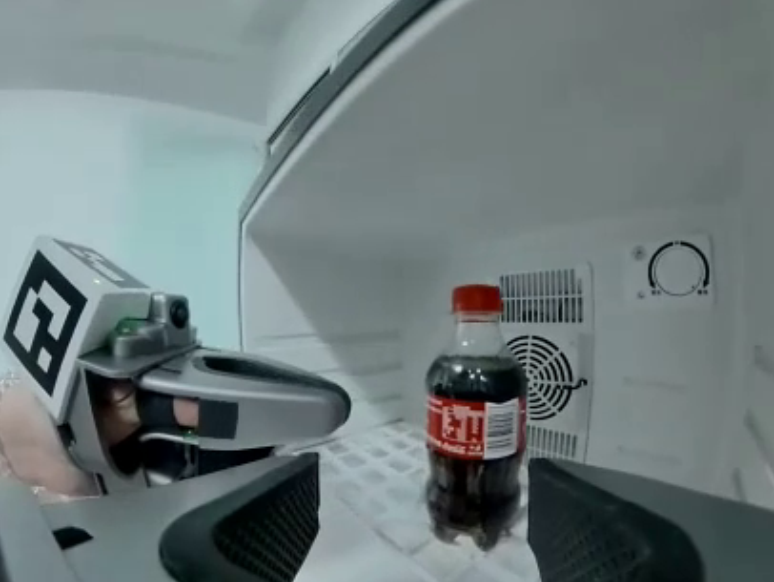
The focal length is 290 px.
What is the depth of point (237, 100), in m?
1.473
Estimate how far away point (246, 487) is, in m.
0.054
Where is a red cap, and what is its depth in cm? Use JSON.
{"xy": [471, 296], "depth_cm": 15.9}
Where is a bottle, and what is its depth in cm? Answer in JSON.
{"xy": [477, 380], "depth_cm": 14.9}
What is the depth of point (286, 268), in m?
0.269
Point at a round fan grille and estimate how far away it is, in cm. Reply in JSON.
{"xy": [548, 371], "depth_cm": 24.0}
